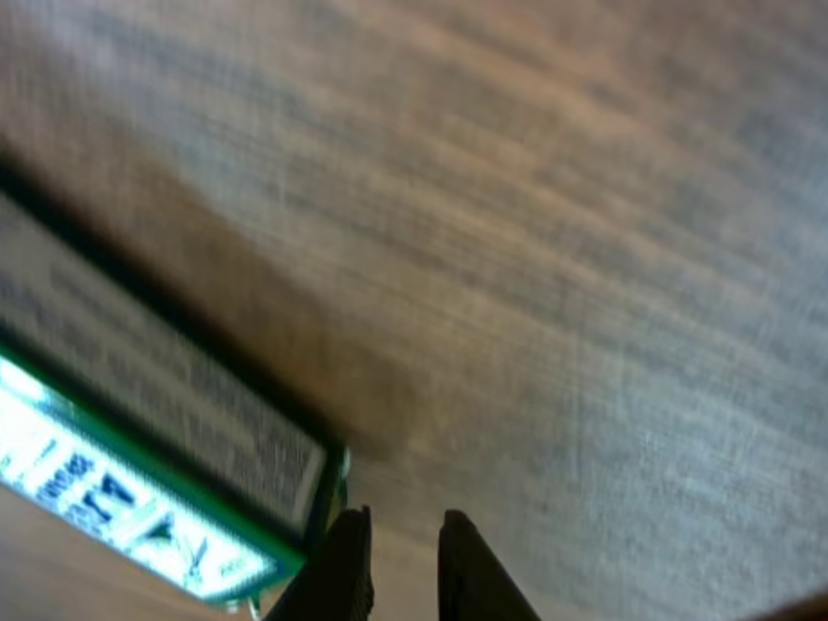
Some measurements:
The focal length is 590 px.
The arm's lateral step to align the jaws with the green packet is 1.9 inches left.
On the wrist cam picture, the green packet is away from where the fingers aim, vertically, by 1.5 inches up.
From where the picture was taken, the green packet is about 2.9 inches away.
